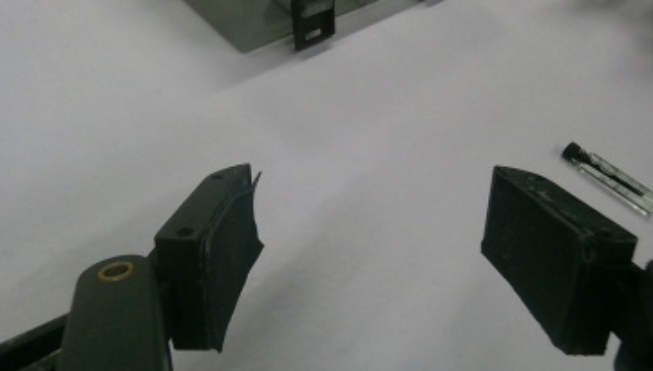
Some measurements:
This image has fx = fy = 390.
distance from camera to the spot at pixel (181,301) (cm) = 7.0
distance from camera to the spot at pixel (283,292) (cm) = 13.6
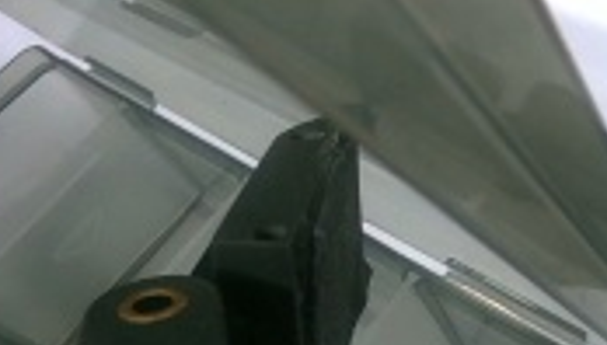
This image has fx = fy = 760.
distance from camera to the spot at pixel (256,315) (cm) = 7.7
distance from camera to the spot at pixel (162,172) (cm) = 22.2
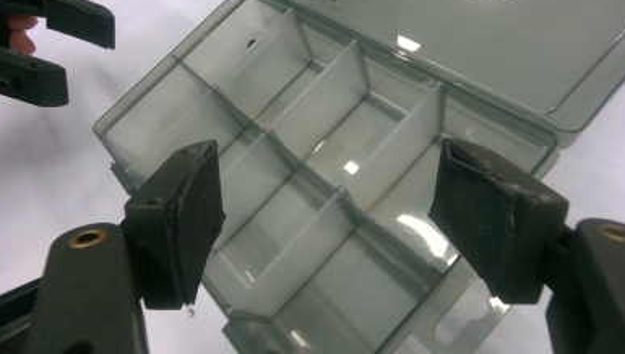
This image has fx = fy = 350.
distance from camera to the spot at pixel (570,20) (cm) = 18.8
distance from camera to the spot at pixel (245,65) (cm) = 19.4
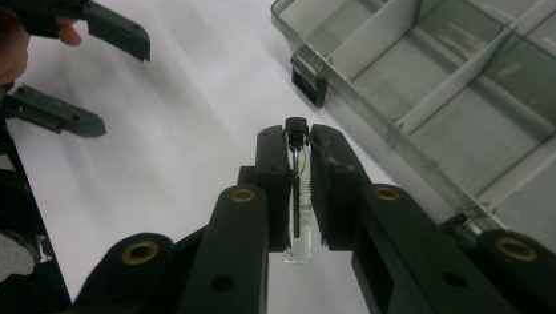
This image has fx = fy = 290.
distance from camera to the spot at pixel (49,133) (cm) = 25.9
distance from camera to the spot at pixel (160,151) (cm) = 21.8
